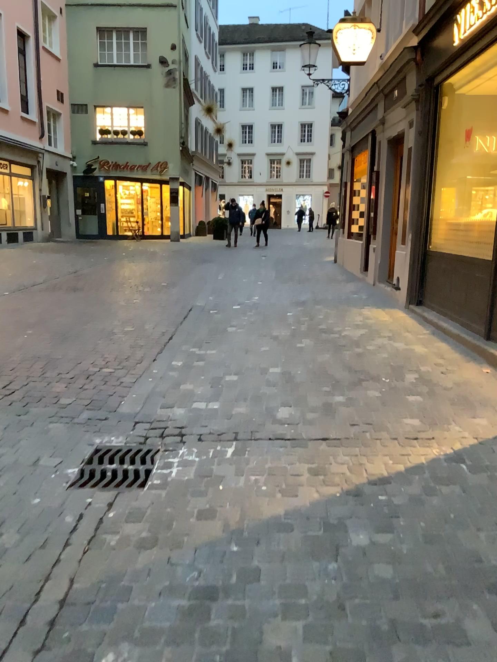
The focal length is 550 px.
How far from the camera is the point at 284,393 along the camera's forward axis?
387 cm

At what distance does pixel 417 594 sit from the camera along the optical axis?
1822 millimetres

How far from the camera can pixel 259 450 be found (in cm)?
295

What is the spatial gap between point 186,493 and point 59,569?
664 millimetres

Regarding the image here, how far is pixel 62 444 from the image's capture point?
3016 millimetres

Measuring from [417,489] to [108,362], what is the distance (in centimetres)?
284

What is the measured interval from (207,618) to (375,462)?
1.32 metres

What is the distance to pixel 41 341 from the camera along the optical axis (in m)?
4.95

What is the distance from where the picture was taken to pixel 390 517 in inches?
89.4

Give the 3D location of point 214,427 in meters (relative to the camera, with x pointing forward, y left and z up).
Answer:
(3.30, 0.20, -0.62)

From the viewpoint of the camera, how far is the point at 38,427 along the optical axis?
10.6 feet

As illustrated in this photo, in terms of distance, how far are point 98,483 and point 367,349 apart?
3.00 meters

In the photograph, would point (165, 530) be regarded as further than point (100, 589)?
Yes

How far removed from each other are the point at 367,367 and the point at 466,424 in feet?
4.04

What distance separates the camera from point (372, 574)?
1926 mm

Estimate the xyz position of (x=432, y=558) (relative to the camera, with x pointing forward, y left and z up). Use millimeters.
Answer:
(2006, -674, -858)

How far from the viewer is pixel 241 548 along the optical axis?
2074 mm

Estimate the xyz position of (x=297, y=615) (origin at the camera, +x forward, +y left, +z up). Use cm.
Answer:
(173, -16, -92)

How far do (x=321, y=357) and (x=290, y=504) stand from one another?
2.43 meters
